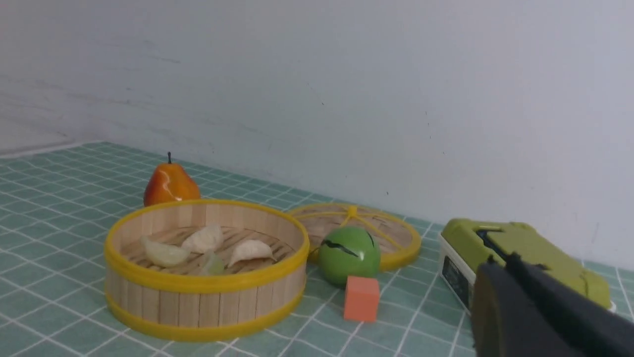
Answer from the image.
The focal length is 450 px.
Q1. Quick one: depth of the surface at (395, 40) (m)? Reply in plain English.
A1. The depth of the surface at (395, 40) is 0.748 metres.

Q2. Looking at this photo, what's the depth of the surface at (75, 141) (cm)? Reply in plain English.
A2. The surface at (75, 141) has a depth from the camera of 110.8 centimetres.

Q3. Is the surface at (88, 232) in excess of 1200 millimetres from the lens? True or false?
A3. false

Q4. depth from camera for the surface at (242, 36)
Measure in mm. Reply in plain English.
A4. The surface at (242, 36) is at a depth of 864 millimetres.

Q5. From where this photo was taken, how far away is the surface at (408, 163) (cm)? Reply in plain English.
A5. The surface at (408, 163) is at a depth of 80.5 centimetres.

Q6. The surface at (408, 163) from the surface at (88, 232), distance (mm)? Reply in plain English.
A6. The actual distance between the surface at (408, 163) and the surface at (88, 232) is close to 521 millimetres.

